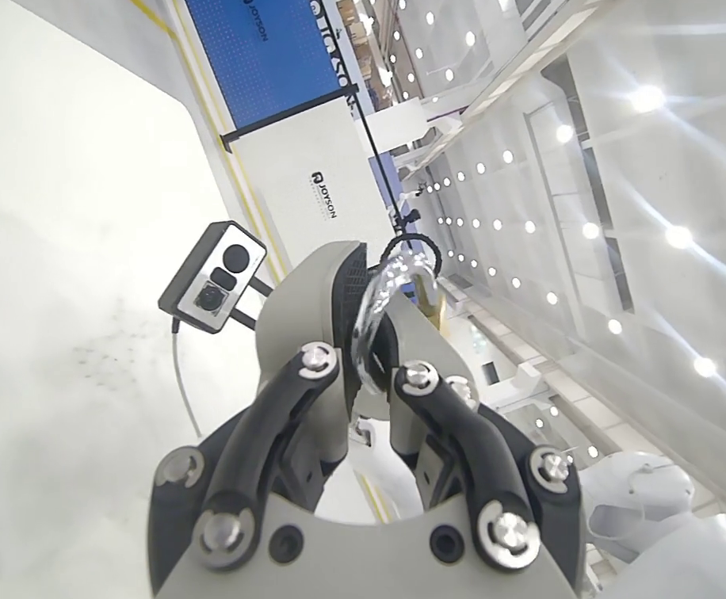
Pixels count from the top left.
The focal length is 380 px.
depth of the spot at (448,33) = 5.350 m
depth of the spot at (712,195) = 3.331 m
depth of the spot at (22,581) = 0.196 m
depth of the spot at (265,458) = 0.072 m
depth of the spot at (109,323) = 0.319 m
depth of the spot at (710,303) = 3.733 m
